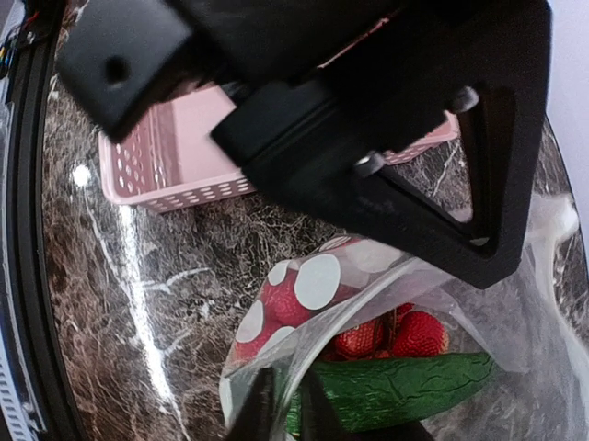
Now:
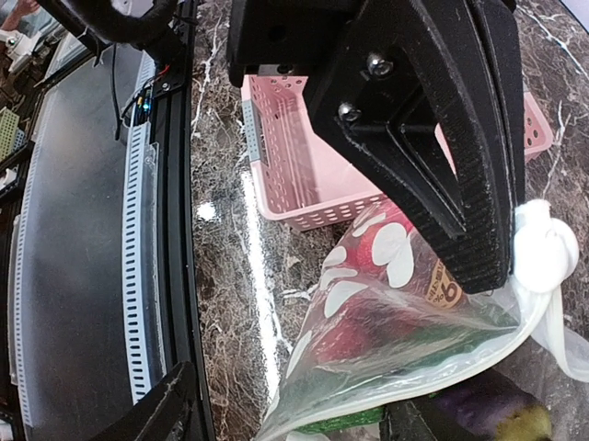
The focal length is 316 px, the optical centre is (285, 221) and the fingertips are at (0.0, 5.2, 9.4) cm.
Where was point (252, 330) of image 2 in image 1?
[109, 327]
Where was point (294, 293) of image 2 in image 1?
[152, 285]
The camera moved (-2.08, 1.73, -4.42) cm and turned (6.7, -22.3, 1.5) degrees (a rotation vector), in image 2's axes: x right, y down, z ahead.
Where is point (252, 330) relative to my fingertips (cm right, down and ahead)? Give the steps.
Same point in image 1: (109, 327)
Lens distortion: too large to triangulate
Estimated depth ≈ 33.7 cm
Right of the camera ≈ -3.7 cm
Down from the camera ≈ 12.2 cm
From the fingertips = (right, down, depth) - fingertips = (-3.7, 12.2, 33.7) - (0.0, 5.2, 9.4) = (-3.7, 7.0, 24.3) cm
Between the fingers? no
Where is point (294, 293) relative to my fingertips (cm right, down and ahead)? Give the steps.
Same point in image 1: (152, 285)
Lens distortion: too large to triangulate
Estimated depth ≈ 33.7 cm
Right of the camera ≈ 1.0 cm
Down from the camera ≈ 7.9 cm
From the fingertips = (right, down, depth) - fingertips = (1.0, 7.9, 33.7) - (0.0, 5.2, 9.4) = (1.0, 2.7, 24.3) cm
Between the fingers? no
